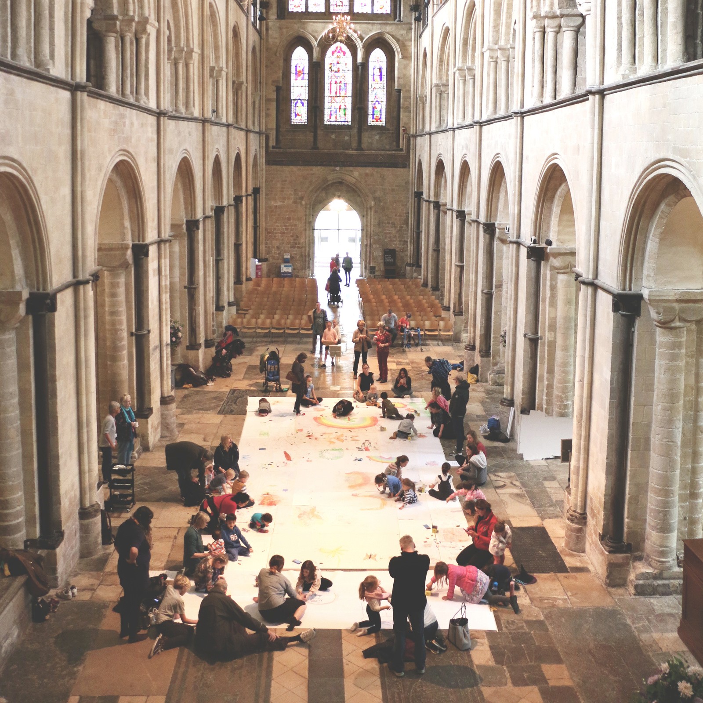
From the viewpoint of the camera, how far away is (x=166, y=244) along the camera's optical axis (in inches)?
678

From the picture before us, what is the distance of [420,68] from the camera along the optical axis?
35.3m

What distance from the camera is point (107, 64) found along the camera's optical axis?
47.5 ft

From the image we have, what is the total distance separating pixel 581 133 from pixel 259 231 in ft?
83.2

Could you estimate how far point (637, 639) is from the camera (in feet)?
34.0

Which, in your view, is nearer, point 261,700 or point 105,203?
point 261,700

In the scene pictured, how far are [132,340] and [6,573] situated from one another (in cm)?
615

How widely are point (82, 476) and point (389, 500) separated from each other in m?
4.47

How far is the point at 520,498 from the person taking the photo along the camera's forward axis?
14445 mm

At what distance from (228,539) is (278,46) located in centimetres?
2900

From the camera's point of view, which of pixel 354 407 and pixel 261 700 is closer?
pixel 261 700

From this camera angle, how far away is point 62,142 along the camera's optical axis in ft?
37.4

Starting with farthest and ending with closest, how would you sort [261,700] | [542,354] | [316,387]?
[316,387] → [542,354] → [261,700]

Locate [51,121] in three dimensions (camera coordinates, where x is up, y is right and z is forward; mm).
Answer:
(2639, -3434, 10938)

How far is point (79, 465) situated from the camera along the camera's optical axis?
40.1 ft

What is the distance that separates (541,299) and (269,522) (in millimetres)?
6676

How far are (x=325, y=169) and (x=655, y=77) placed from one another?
28.8 metres

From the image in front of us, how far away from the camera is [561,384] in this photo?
653 inches

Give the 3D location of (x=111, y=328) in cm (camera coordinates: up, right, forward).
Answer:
(37, -390, 1553)

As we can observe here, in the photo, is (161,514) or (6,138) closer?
(6,138)

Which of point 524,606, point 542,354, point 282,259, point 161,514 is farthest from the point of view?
point 282,259

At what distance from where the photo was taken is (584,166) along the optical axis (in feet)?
42.0

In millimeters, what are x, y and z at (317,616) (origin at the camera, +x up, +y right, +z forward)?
(-2967, -381, 10688)
